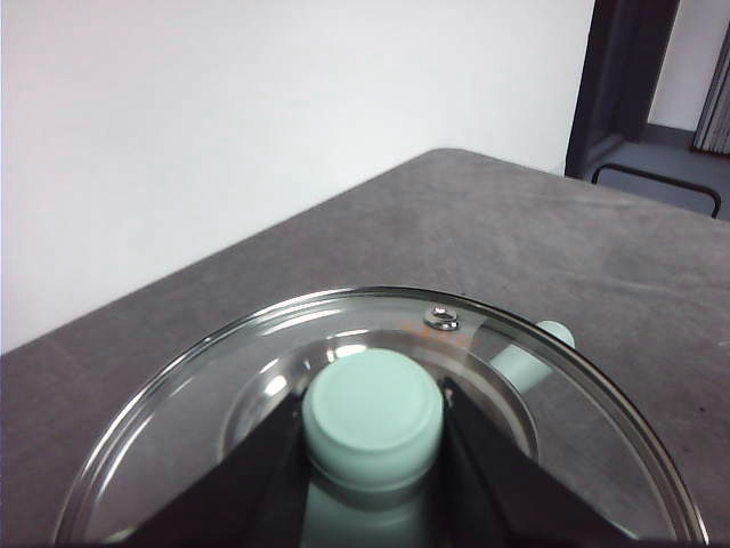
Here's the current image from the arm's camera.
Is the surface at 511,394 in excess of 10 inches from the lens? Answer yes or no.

No

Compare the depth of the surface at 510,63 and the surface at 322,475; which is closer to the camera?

The surface at 322,475

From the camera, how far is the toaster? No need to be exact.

No toaster in this image

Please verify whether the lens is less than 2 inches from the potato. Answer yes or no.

Not in frame

